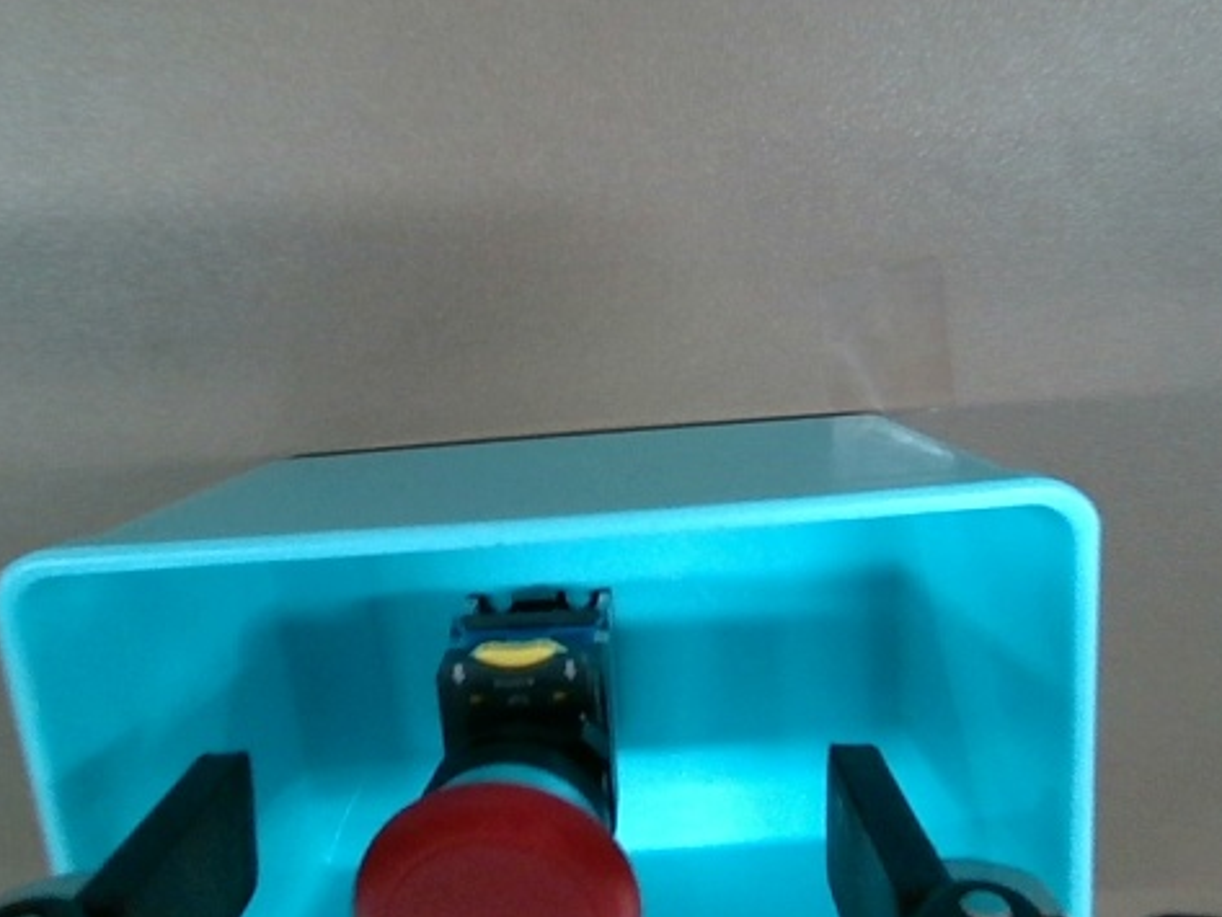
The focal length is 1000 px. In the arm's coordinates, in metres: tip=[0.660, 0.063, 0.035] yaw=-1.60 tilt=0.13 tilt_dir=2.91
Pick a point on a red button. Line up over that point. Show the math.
Red button: pixel (499, 900)
Going straight down, the gripper lands at: (544, 774)
Offset right in the image ≈ -0.002 m
Offset up in the image ≈ 0.006 m (measured in the arm's xy plane; from this camera angle, the point appears below the landing spot)
Image right, in the arm's axes = (cos(yaw), sin(yaw)) = (cos(-1.60), sin(-1.60)) = (-0.029, -1.000)
Image up, in the arm's axes = (-sin(yaw), cos(yaw)) = (1.000, -0.029)
Move = offset right * image right + offset up * image up = -0.002 * (-0.029, -1.000) + 0.006 * (1.000, -0.029) = (0.006, 0.002) m
Target = tip + move = (0.660, 0.063) + (0.006, 0.002) = (0.666, 0.065) m
Length of the move = sqrt(0.006^2 + 0.002^2) = 0.006 m
Already lined up (within 0.02 m)? 0.006 < 0.02, so yes
